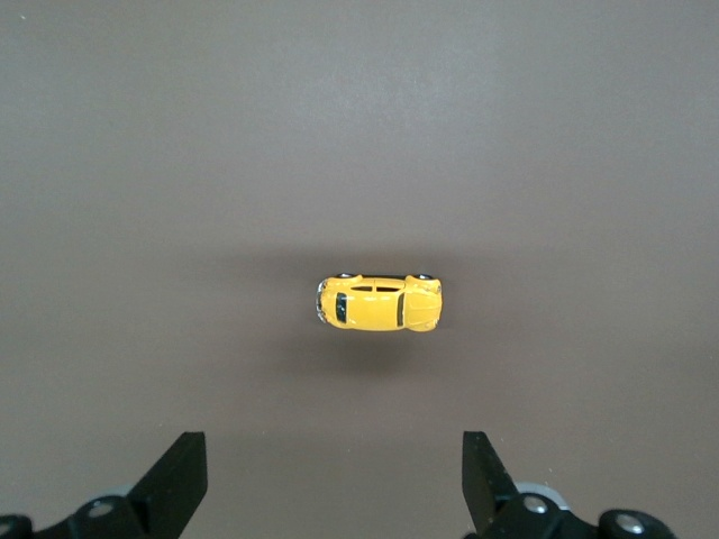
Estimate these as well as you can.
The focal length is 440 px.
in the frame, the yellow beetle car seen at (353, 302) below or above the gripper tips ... above
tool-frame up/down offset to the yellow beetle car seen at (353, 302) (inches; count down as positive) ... -0.8
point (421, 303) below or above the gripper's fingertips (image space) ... above
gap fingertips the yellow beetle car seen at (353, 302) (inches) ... 8.0
